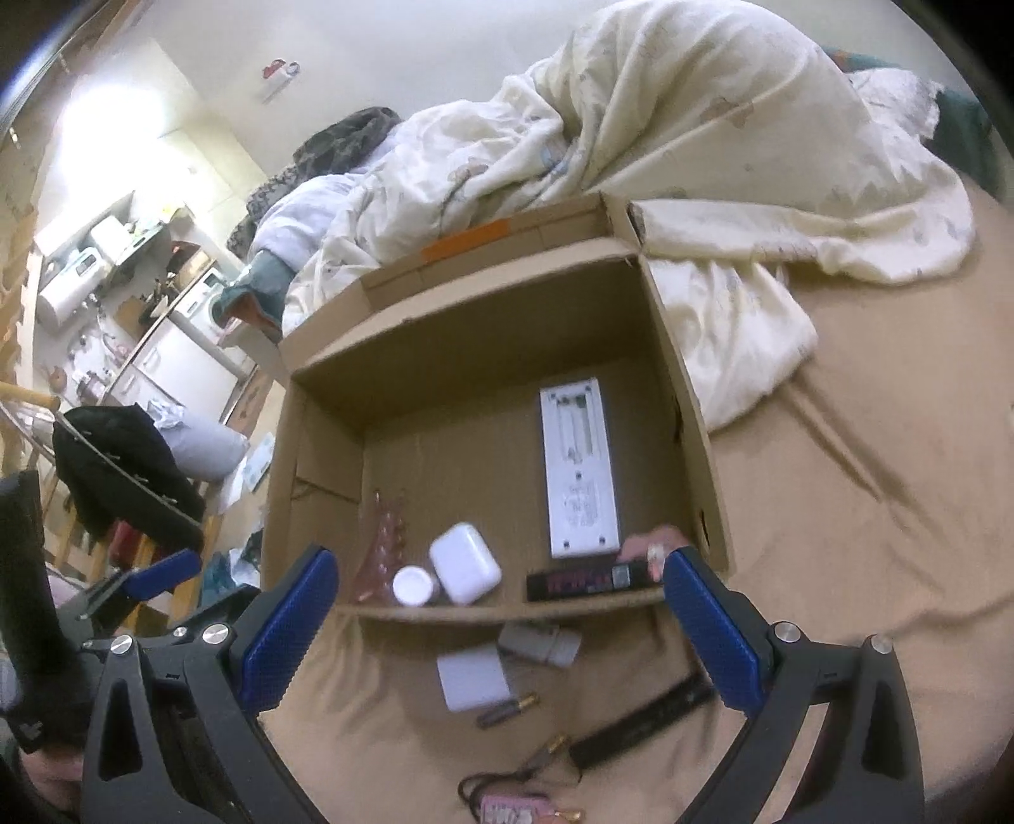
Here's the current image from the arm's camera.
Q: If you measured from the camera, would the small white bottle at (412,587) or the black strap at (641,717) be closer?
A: The black strap
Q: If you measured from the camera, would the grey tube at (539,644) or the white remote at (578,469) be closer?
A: The grey tube
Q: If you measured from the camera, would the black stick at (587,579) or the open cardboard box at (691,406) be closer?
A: The open cardboard box
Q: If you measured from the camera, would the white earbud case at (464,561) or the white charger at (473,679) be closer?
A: The white charger
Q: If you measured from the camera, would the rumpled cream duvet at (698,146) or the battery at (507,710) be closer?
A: The battery
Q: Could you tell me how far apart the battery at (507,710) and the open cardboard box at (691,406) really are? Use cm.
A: 20.6 centimeters
